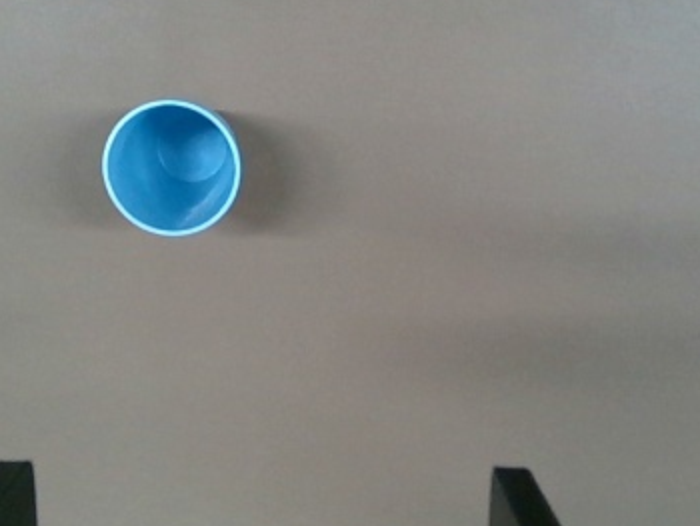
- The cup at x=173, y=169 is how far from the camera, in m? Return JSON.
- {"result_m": 0.533}
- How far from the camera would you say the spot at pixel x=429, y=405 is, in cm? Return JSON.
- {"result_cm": 59.8}
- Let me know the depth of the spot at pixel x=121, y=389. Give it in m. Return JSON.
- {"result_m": 0.579}
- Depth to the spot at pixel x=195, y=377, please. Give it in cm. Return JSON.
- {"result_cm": 58.0}
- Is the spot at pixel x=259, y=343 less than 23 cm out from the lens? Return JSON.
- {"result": false}
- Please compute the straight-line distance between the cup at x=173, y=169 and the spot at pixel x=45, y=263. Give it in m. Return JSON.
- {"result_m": 0.117}
